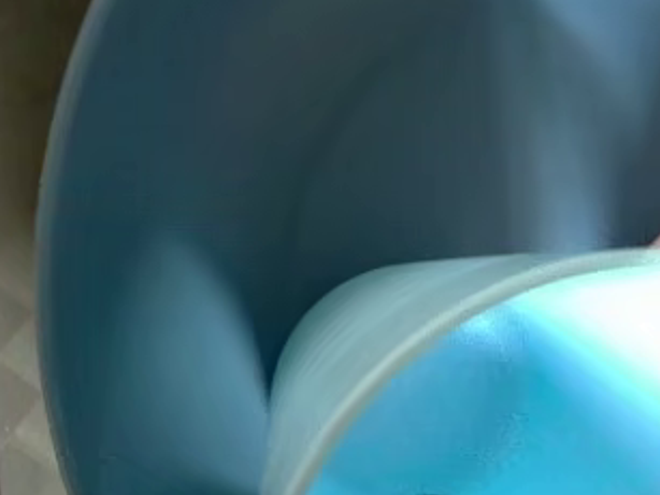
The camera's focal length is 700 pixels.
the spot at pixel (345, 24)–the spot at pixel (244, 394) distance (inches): 3
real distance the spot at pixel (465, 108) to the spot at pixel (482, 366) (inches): 2
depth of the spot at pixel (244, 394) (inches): 5
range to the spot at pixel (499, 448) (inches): 6
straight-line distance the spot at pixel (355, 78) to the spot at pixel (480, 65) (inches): 1
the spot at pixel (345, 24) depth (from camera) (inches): 6
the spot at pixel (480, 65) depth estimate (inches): 6
